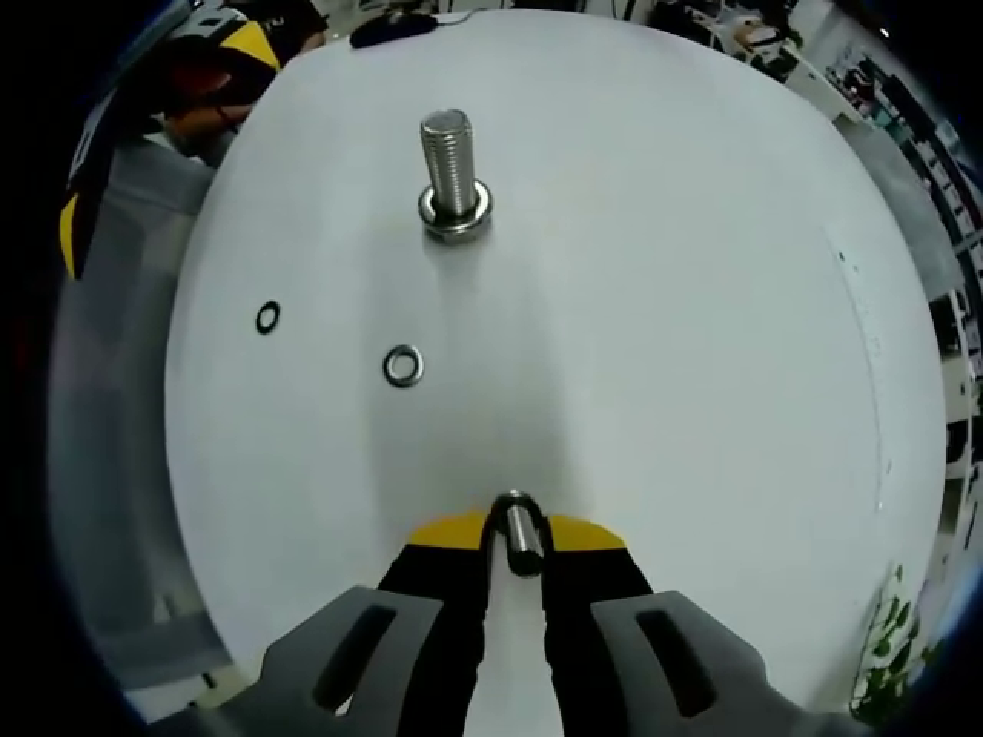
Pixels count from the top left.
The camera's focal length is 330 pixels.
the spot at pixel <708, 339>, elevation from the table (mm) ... 0
